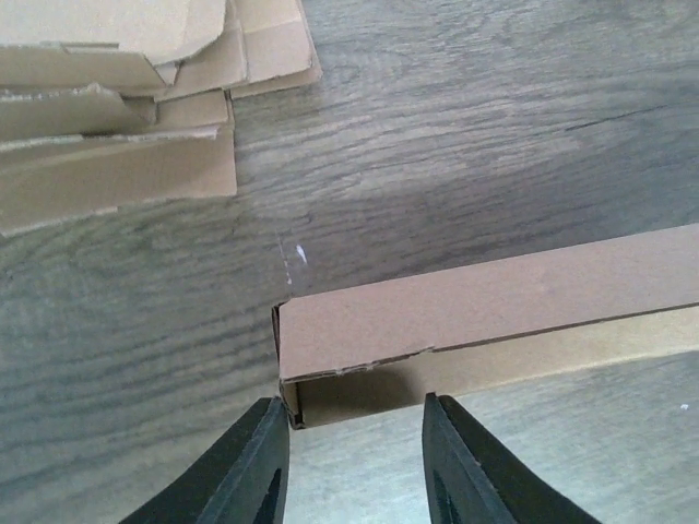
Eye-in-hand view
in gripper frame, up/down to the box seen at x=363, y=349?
Up 1.6cm.
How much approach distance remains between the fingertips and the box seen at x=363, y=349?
0.5cm.
